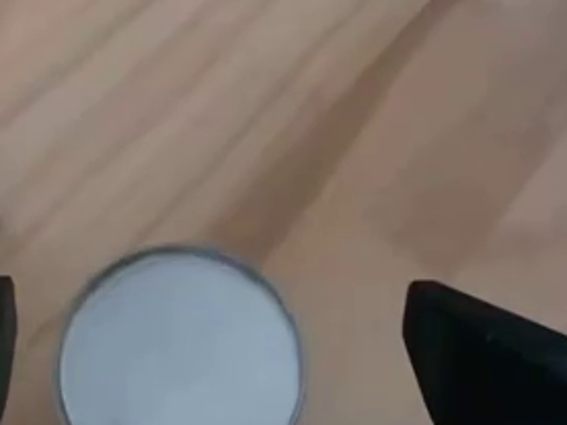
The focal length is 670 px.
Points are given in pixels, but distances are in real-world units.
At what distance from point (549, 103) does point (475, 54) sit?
0.140ft

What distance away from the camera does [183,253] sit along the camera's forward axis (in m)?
0.190

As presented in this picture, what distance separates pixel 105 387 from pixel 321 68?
0.222 metres

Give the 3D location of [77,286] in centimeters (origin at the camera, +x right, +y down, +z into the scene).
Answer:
(-9.0, 3.3, 28.2)

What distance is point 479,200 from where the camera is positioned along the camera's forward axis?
1.045 feet

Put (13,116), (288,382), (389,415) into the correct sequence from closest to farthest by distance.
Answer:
(288,382), (389,415), (13,116)

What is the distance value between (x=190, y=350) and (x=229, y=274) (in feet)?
0.080

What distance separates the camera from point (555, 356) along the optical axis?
8.5cm

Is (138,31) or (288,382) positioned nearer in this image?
(288,382)

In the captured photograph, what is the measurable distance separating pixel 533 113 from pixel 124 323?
242mm

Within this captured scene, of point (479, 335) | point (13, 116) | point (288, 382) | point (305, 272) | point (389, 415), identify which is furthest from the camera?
point (13, 116)

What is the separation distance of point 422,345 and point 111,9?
1.004 feet

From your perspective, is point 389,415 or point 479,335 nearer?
point 479,335

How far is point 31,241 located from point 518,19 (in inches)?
10.74

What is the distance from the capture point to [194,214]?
11.93 inches

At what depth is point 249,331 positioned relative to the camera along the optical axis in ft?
0.599

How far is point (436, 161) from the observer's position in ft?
1.072

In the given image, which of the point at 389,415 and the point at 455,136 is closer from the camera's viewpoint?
the point at 389,415

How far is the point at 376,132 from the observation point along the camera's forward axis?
13.07 inches

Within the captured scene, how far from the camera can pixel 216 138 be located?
323mm

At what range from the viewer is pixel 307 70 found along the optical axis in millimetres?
346

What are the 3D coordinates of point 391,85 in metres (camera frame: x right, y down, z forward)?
(0.052, -0.064, 0.345)

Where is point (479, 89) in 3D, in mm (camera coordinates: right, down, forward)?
(94, -61, 348)
